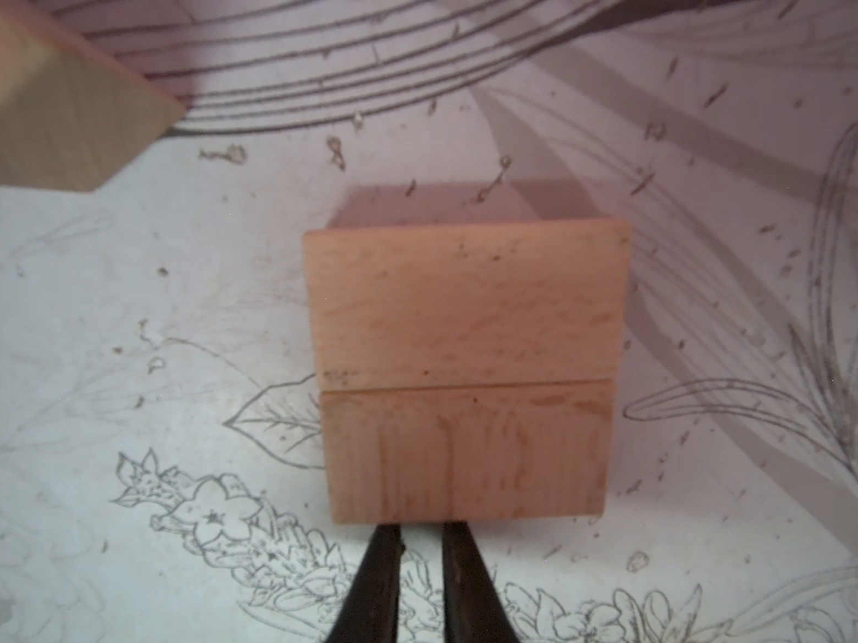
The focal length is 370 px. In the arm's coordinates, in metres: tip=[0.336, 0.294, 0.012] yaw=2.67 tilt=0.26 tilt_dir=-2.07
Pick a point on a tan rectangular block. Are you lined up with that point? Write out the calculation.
Tan rectangular block: at (457, 454)
Going straight down, the gripper lands at: (425, 524)
Error right in the image ~ 0.007 m
Error up in the image ~ 0.028 m
Image right, in the arm's axes = (cos(yaw), sin(yaw)) = (cos(2.67), sin(2.67)) = (-0.891, 0.454)
Image up, in the arm's axes = (-sin(yaw), cos(yaw)) = (-0.454, -0.891)
Move = error right * image right + error up * image up = 0.007 * (-0.891, 0.454) + 0.028 * (-0.454, -0.891) = (-0.019, -0.022) m
Goal = tip + move = (0.336, 0.294) + (-0.019, -0.022) = (0.317, 0.272) m
Distance to move = sqrt((-0.019)**2 + (-0.022)**2) = 0.029 m
Lined up (within 0.02 m)? 0.029 >= 0.02, so no
